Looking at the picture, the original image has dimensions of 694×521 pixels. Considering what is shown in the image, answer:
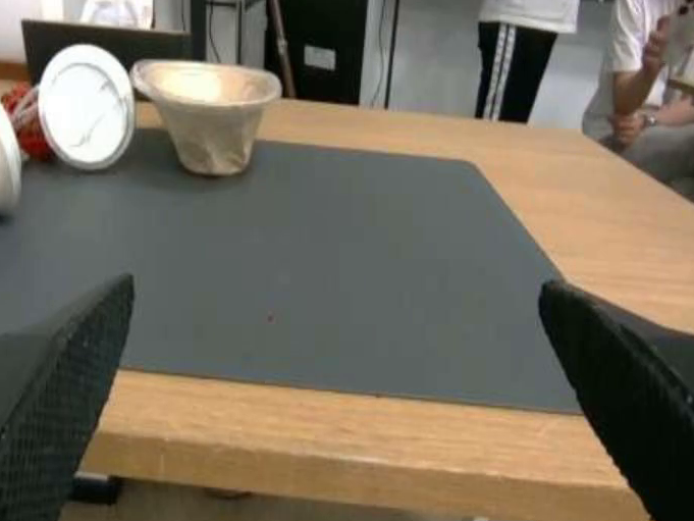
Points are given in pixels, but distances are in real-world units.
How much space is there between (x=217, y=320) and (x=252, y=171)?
23.9 cm

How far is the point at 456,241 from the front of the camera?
41.2 centimetres

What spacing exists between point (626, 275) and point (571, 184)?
0.191 m

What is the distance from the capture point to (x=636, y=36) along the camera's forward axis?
5.585 feet

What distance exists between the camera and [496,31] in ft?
6.622

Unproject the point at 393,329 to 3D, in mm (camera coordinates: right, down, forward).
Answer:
(27, 31, 299)

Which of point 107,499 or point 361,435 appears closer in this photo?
point 361,435

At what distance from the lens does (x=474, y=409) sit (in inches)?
9.84

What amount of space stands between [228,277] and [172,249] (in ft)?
0.181

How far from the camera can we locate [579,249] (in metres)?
0.418

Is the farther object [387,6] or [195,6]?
[387,6]

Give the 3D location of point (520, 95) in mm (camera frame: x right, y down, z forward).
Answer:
(694, -502, 2105)

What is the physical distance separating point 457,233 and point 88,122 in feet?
1.116

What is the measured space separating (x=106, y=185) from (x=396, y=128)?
1.351ft

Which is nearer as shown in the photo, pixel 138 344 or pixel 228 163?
pixel 138 344

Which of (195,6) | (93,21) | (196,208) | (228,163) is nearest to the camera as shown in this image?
(196,208)

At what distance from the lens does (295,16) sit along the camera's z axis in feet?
8.733

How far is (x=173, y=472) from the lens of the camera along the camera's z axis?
21.7 centimetres

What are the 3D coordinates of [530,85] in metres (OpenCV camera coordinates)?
(0.730, -0.529, 2.095)

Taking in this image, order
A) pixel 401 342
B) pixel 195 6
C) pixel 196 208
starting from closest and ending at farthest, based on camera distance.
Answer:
pixel 401 342
pixel 196 208
pixel 195 6

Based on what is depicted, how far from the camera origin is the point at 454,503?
0.223 m

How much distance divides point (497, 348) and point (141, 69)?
42.1 cm

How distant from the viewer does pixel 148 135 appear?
1.872 ft
